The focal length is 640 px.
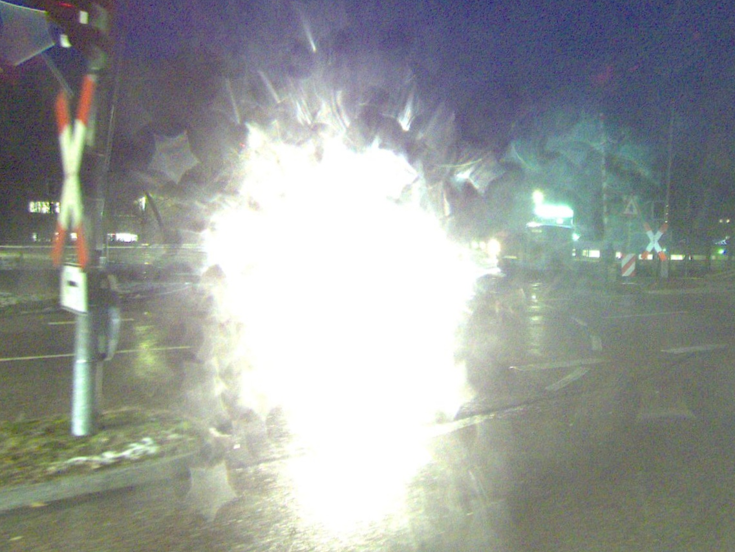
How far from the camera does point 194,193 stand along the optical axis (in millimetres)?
52486

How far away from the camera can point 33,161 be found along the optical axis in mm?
4060

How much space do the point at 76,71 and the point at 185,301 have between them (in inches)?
412

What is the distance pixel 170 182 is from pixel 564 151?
111ft

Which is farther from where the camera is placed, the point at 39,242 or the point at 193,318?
the point at 193,318

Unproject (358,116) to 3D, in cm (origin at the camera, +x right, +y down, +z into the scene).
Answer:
(-97, -1576, 6465)

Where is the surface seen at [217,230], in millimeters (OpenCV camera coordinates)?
(-13557, -3986, 56465)

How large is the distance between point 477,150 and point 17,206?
66.9 m

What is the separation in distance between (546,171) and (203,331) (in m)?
16.7

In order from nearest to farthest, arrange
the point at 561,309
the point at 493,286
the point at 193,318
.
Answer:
the point at 193,318, the point at 561,309, the point at 493,286

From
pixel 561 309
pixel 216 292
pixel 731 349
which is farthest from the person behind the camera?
pixel 216 292

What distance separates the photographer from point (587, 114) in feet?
74.6

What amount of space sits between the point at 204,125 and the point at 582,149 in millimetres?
35563

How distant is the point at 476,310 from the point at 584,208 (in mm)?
11208

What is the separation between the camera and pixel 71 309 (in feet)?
13.9

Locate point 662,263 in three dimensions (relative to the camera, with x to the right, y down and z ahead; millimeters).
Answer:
(9911, -440, 22203)

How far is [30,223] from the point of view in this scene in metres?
4.13

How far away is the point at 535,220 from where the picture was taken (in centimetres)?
4564

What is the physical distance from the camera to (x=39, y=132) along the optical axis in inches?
161

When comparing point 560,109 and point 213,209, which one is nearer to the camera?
point 560,109

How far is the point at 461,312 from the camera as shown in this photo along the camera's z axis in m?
13.1

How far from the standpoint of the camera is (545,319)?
40.0 ft

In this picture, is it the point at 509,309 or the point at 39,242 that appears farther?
the point at 509,309
